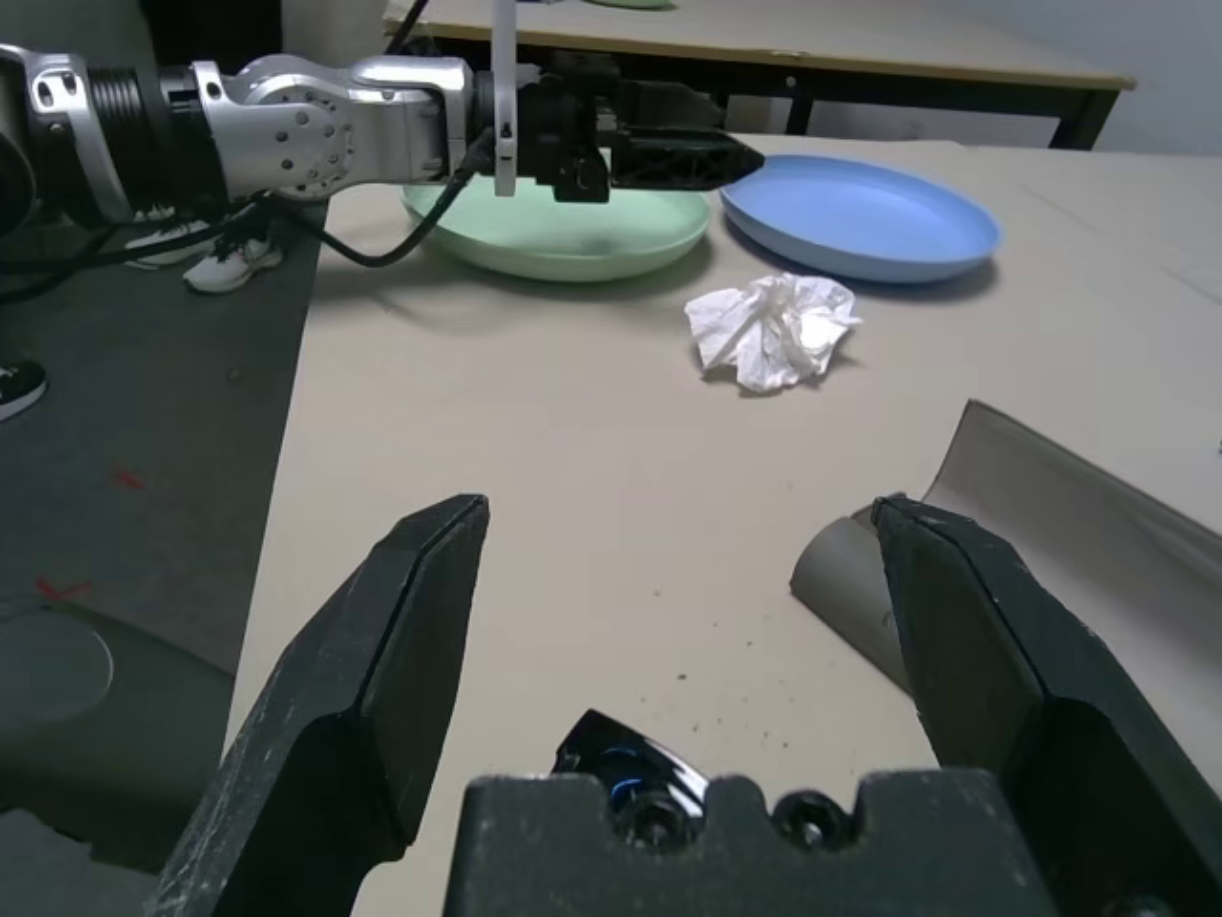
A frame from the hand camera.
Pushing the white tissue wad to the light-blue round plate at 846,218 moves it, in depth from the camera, farther
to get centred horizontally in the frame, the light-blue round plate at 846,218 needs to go left.
